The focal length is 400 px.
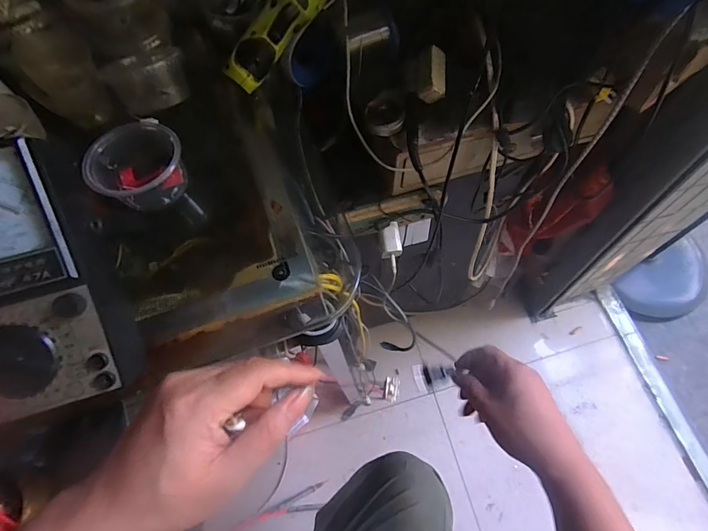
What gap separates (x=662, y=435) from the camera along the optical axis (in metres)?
1.01

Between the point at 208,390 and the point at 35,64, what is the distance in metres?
0.37

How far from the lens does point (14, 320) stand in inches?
10.43

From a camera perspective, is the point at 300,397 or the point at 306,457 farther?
the point at 306,457

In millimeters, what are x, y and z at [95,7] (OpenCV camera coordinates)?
(-247, -249, 407)

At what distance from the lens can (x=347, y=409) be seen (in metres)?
1.05

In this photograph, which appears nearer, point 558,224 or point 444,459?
point 558,224

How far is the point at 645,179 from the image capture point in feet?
2.01

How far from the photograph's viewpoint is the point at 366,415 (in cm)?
102.7

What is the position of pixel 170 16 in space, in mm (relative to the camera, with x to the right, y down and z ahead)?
(-197, -271, 451)

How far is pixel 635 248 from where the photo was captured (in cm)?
89.4

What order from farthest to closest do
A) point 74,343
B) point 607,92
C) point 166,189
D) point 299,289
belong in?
point 607,92 > point 166,189 > point 299,289 > point 74,343

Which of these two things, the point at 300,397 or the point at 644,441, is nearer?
the point at 300,397

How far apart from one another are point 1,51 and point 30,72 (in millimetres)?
28

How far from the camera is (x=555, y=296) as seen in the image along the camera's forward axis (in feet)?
3.23

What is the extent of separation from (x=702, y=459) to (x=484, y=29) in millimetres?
1247

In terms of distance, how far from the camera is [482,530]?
0.94 metres

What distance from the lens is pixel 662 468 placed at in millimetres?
978

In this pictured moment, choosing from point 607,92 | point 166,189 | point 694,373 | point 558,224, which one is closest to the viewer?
point 166,189

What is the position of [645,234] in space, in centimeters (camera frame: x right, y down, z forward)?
(64.2, -6.8, 82.4)

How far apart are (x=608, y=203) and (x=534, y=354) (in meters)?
0.56

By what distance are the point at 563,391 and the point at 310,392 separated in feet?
3.25

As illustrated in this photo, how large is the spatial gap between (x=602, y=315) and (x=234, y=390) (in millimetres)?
1241
